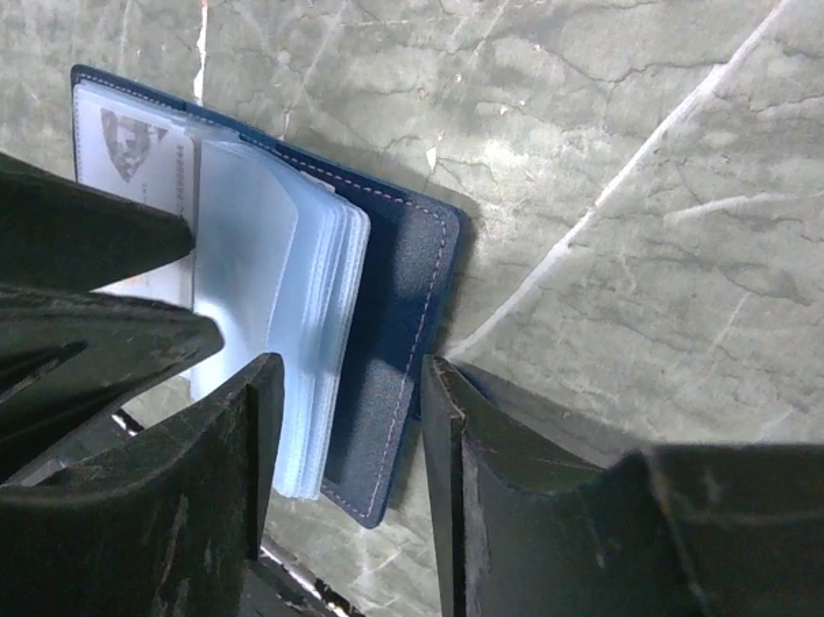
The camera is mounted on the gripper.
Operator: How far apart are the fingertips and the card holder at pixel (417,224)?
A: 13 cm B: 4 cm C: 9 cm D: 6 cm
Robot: B: 4 cm
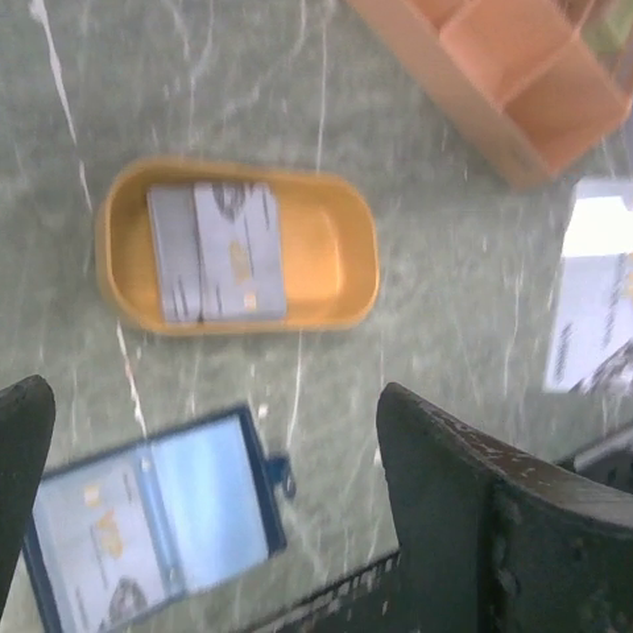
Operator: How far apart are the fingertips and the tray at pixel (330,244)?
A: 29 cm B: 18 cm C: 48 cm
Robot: A: 29 cm
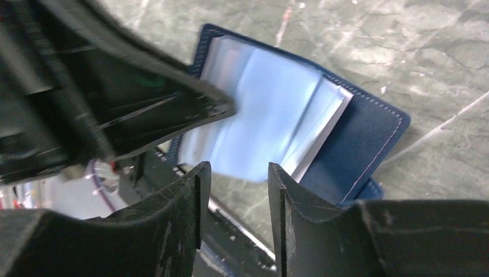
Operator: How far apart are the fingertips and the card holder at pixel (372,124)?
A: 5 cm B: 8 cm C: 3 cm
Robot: B: 8 cm
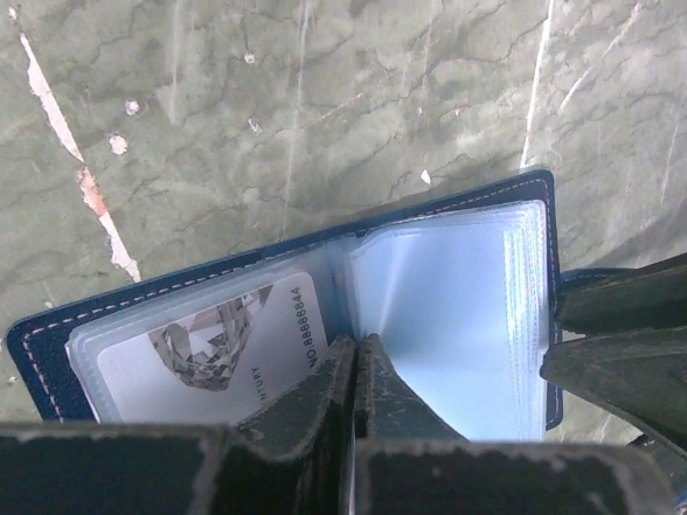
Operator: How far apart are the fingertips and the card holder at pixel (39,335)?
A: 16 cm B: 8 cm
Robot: B: 8 cm
